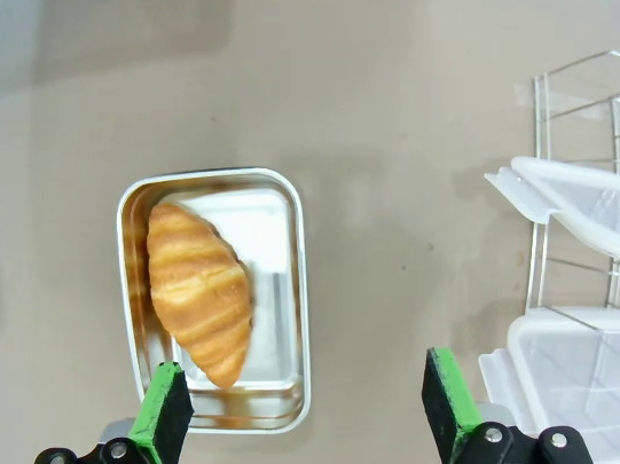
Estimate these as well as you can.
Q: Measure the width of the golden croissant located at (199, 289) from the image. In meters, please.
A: It measures about 0.070 m.
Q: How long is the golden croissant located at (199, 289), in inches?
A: 5.0 in end to end.
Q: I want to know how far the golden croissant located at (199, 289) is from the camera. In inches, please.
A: Its depth is about 10.9 in.
